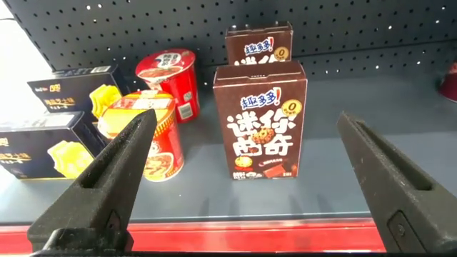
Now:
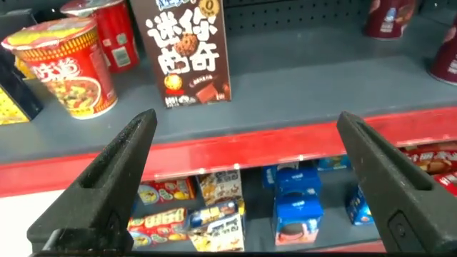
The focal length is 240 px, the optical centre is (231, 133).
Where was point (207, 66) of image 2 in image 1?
[279, 152]
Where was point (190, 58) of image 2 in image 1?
[264, 145]
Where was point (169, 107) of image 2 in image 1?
[235, 179]
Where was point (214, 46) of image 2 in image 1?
[290, 137]
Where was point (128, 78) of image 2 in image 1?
[191, 132]
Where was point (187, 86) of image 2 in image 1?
[256, 165]
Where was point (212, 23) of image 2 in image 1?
[291, 120]
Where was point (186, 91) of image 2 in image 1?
[255, 168]
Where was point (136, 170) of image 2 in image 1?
on the gripper
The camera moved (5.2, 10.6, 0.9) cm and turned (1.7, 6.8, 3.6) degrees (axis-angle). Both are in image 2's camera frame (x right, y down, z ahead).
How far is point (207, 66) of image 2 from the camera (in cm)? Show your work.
In image 1: (279, 152)
Lens distortion: small
Without the rotation = (279, 152) rotated by (-1.7, -6.8, -3.6) degrees = (251, 157)
Parallax in y = 157 - 66 = 91 px
Pixels from centre = 157 - 133 = 24 px
Depth = (focal length × move down - pixels from centre × move ahead) / parallax = (240 × 10.6 - 24 × 0.9) / 91 = (2544 - 21.6) / 91 = 2522.4 / 91 = 27.7 cm
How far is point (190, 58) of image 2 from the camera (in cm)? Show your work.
In image 1: (264, 145)
Lens distortion: small
Without the rotation = (264, 145) rotated by (-1.7, -6.8, -3.6) degrees = (236, 151)
Parallax in y = 151 - 58 = 93 px
Pixels from centre = 151 - 133 = 18 px
Depth = (focal length × move down - pixels from centre × move ahead) / parallax = (240 × 10.6 - 18 × 0.9) / 93 = (2544 - 16.2) / 93 = 2527.8 / 93 = 27.2 cm
